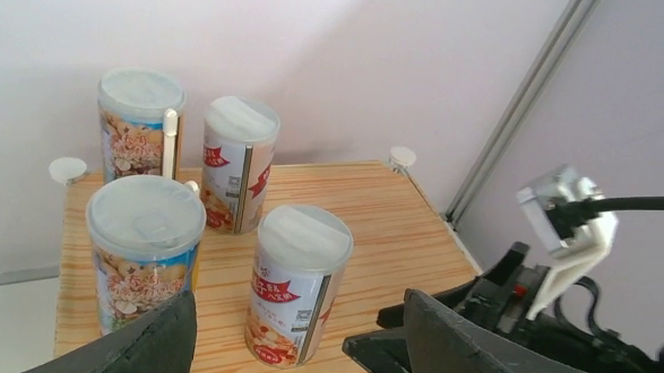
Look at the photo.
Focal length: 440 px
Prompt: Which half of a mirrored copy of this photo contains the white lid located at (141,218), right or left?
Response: right

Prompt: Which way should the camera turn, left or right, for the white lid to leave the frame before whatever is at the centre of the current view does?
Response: right

